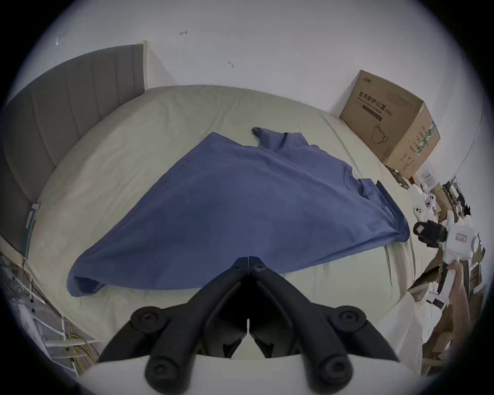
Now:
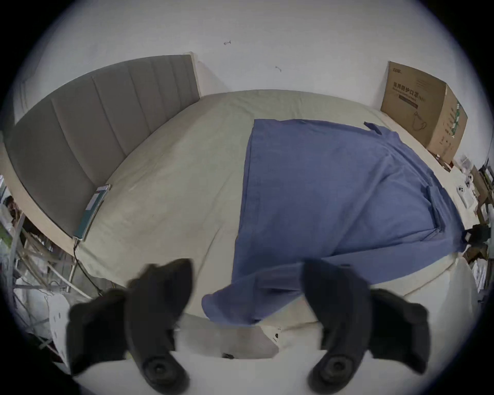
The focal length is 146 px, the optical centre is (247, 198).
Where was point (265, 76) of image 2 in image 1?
[215, 71]
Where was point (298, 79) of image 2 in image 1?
[250, 77]
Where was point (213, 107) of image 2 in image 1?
[142, 107]
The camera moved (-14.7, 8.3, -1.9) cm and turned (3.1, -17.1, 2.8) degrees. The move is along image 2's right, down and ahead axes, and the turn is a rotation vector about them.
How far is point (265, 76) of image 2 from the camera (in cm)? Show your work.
Same point in image 1: (215, 71)
Lens distortion: too large to triangulate
Depth by eye ≈ 77.8 cm
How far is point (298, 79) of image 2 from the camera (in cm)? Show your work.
Same point in image 1: (250, 77)
Lens distortion: too large to triangulate
Depth by eye ≈ 76.1 cm
